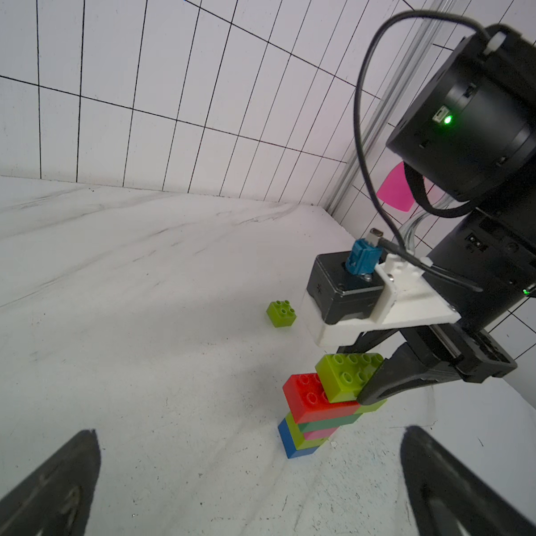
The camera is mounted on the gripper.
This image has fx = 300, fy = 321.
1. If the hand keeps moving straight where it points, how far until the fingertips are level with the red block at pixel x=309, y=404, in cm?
About 11.0 centimeters
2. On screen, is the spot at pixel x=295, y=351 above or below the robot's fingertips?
Above
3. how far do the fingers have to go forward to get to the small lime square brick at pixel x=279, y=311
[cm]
About 29.6 centimeters
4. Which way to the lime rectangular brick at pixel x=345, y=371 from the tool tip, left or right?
Right
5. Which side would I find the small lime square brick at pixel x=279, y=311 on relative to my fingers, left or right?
Right
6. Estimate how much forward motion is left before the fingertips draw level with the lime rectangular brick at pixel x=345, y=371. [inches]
About 4.9 inches
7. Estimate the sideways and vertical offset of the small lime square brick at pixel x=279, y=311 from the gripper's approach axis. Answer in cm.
5.3 centimeters right / 15.7 centimeters down
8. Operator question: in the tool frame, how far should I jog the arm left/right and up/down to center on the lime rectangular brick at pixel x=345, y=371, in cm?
8.5 centimeters right / 9.6 centimeters down
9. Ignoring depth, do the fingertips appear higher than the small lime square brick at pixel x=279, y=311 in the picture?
No
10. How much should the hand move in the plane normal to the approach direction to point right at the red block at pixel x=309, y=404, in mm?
54 millimeters right / 115 millimeters down
